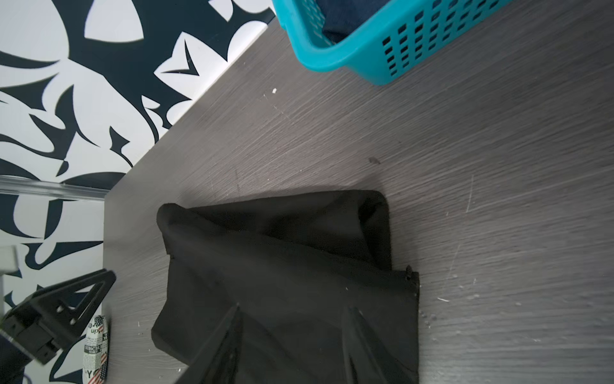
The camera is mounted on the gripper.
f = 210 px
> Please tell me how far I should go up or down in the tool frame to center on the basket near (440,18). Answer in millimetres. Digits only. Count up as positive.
122
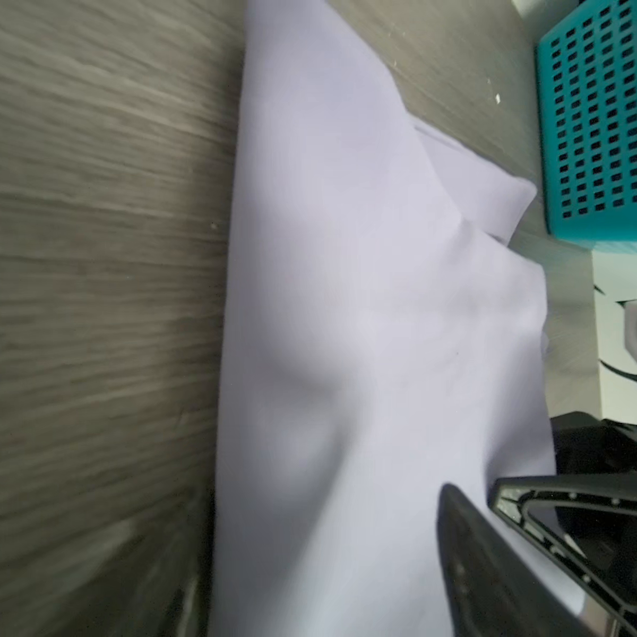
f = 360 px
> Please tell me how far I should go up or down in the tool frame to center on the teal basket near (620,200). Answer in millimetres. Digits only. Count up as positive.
25
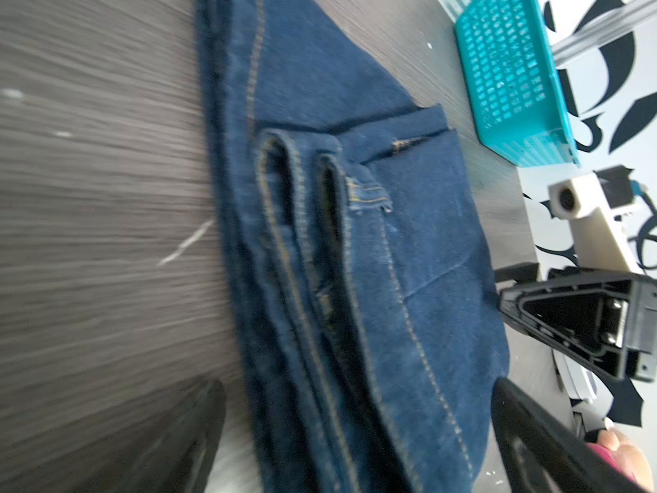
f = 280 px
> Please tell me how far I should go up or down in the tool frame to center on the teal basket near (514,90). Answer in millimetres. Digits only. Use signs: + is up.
87
